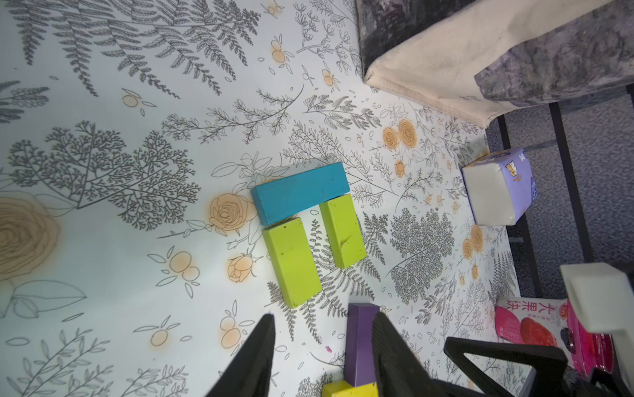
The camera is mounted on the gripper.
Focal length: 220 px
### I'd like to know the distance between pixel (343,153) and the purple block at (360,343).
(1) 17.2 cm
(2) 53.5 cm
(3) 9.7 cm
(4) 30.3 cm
1

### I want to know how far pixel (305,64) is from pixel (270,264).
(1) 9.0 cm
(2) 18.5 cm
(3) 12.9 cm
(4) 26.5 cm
2

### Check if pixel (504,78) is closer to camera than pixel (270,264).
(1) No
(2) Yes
1

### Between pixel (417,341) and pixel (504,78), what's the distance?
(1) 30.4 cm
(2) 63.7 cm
1

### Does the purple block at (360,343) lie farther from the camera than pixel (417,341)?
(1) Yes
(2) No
2

